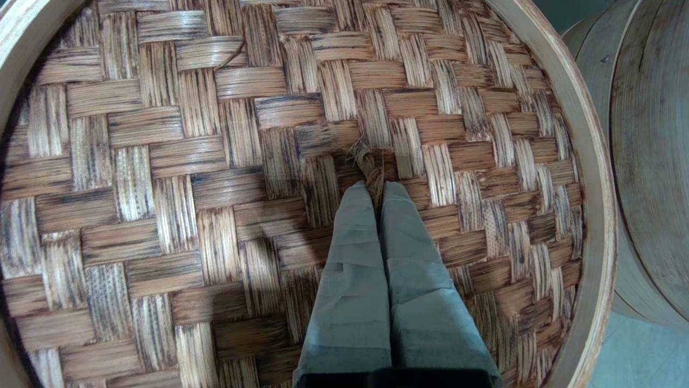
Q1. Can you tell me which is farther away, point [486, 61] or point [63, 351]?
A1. Given point [486, 61] and point [63, 351], the farther one from the lens is point [486, 61].

